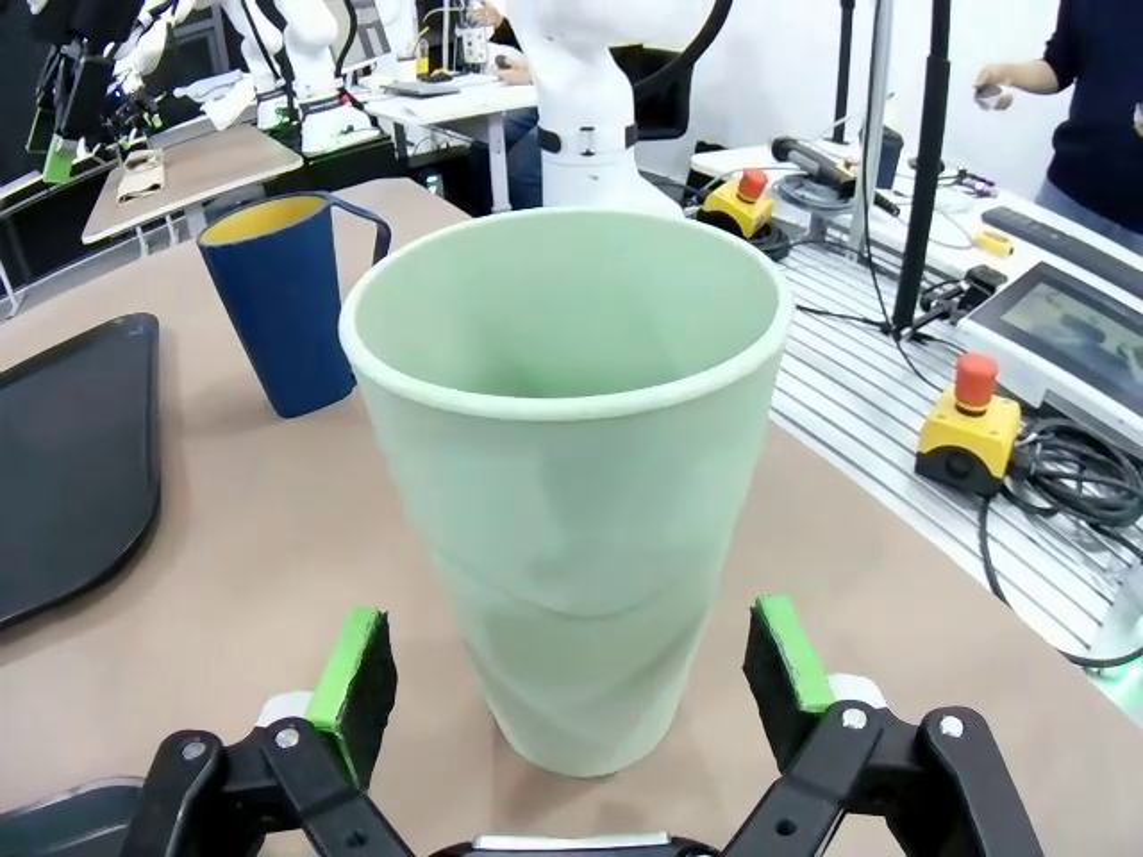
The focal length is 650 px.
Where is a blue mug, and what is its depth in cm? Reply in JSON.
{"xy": [272, 250], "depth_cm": 29.5}
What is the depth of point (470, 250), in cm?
15.2
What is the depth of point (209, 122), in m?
2.798
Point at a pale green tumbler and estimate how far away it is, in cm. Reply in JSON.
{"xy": [565, 366], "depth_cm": 17.8}
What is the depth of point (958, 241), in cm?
78.1
